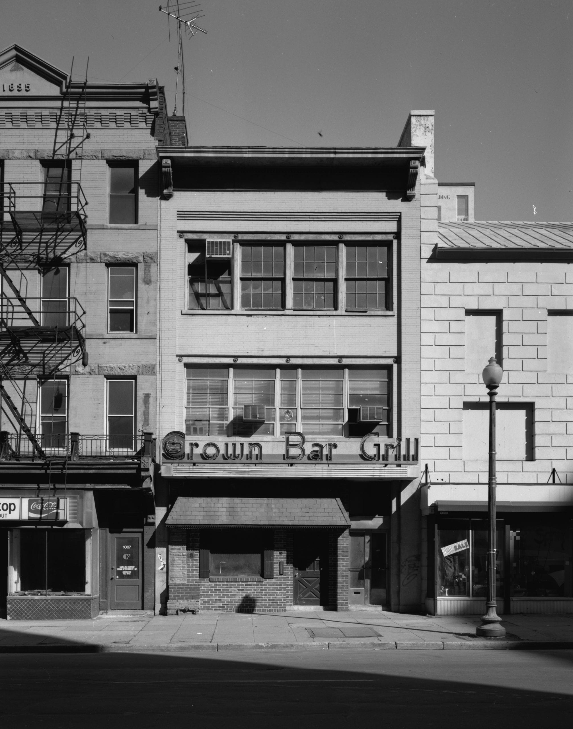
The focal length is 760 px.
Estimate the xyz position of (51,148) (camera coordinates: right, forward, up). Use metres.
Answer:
(-7.08, 22.78, 6.49)

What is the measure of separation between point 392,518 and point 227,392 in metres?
6.06

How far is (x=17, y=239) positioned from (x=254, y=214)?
6968mm

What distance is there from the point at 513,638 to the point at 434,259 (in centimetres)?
1077

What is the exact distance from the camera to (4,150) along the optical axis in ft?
74.5

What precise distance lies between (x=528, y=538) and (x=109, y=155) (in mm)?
16619

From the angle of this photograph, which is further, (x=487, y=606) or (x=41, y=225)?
(x=41, y=225)

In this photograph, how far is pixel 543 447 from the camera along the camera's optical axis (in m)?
22.0

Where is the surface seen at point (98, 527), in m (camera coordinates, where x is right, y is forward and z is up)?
(-5.39, 21.72, -4.67)

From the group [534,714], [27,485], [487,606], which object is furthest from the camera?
[27,485]

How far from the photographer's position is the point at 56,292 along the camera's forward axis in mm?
22484

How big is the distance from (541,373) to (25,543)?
15.6m

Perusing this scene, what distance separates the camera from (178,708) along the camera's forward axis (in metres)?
11.0

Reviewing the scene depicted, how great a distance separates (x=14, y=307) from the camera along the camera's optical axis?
22.1 meters

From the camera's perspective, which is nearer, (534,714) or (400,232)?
(534,714)

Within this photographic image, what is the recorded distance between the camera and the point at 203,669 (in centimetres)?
1434

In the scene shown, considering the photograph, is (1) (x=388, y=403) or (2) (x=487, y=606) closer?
(2) (x=487, y=606)

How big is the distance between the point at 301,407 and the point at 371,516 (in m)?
3.80

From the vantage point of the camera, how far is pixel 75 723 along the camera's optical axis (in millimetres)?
10266

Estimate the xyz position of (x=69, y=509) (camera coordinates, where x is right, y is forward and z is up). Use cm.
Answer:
(-598, 2081, -400)

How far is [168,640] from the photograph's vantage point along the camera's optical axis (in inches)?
680

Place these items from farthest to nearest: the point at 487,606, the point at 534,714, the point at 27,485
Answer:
1. the point at 27,485
2. the point at 487,606
3. the point at 534,714

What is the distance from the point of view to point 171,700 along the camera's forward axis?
1151 centimetres
